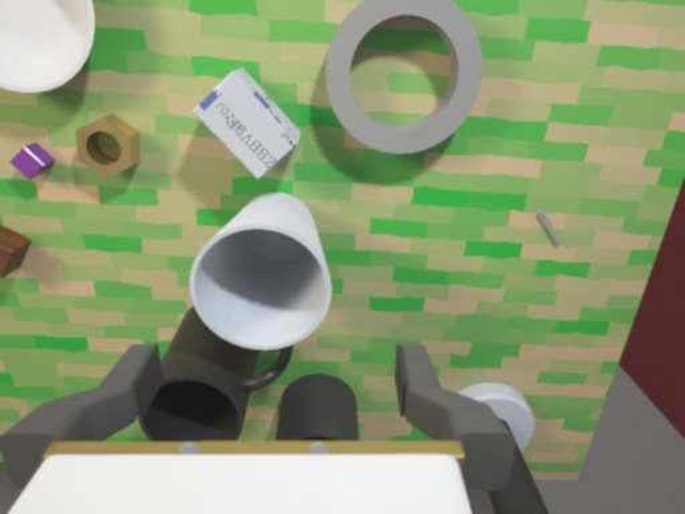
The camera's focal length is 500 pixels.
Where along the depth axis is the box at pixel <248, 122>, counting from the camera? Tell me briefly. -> 13.3 inches, roughly.
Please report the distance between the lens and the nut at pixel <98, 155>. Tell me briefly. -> Approximately 14.9 inches.
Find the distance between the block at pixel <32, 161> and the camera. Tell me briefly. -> I'd say 14.6 inches.
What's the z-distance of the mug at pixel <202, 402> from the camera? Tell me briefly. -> Roughly 16.4 inches from the viewpoint.
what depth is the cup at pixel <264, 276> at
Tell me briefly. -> Roughly 15.8 inches from the viewpoint.
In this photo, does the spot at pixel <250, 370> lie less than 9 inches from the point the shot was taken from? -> nope
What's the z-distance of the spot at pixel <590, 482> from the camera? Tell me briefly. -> Roughly 61.4 inches.
